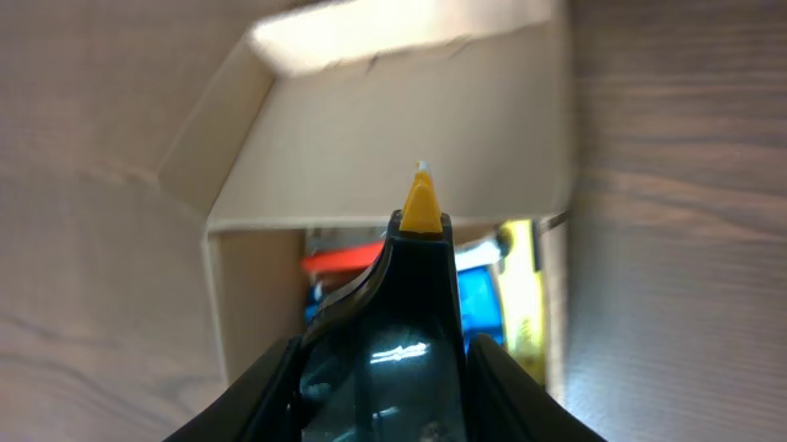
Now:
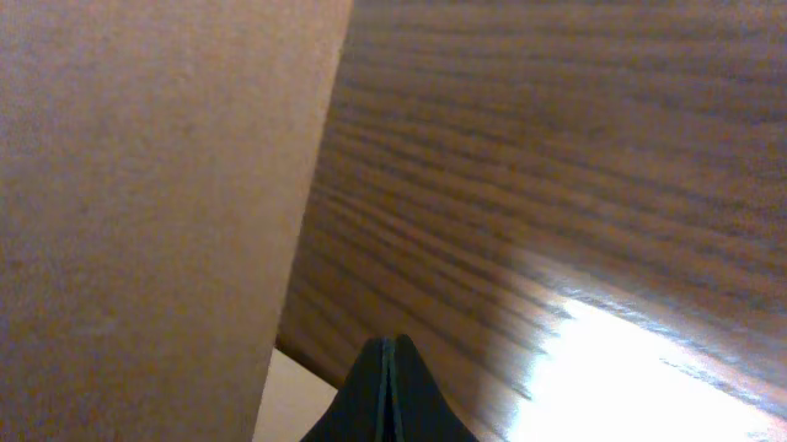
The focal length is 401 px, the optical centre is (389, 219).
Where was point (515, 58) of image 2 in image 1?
out of view
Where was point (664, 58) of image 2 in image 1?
out of view
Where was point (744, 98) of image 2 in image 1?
out of view
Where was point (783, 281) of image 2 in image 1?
[666, 35]
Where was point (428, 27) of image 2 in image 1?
out of view
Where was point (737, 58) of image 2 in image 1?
out of view
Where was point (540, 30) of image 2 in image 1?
out of view
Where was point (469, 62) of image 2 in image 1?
out of view
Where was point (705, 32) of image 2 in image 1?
out of view
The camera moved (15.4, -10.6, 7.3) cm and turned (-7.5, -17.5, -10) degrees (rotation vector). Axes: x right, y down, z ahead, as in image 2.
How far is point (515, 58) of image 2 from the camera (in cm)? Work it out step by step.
In image 1: out of view, so can't triangulate
Estimated depth ≈ 10.4 cm
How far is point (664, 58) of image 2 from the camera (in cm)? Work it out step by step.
In image 1: out of view, so can't triangulate
Estimated depth ≈ 8.3 cm
